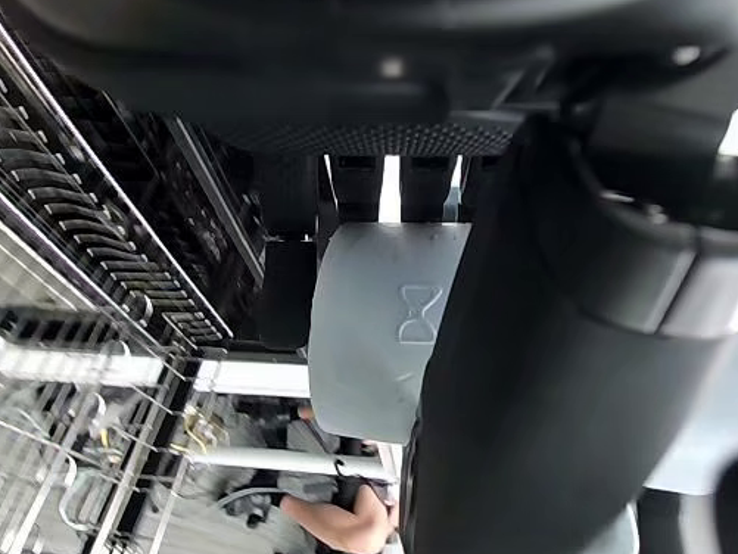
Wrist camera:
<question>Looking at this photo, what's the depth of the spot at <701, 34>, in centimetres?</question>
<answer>4</answer>
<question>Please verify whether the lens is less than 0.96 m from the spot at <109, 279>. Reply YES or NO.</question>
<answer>YES</answer>
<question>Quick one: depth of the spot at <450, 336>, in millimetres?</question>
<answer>64</answer>
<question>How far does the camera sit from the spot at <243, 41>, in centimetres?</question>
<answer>4</answer>
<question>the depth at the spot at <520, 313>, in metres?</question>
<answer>0.05</answer>
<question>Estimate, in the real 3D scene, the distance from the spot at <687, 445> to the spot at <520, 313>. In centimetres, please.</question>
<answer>9</answer>
